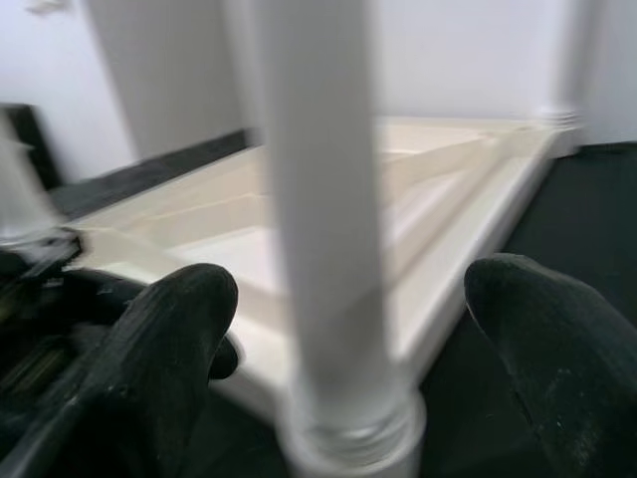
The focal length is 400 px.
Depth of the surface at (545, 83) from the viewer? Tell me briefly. It's 43.2 cm away.
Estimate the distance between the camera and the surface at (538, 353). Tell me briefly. It's 7.2 cm away.
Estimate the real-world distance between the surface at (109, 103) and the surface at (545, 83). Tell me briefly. They're about 81.8 cm apart.
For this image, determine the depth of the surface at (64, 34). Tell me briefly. 84.2 cm, roughly.
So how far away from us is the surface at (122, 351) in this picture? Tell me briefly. Depth: 6.0 cm.
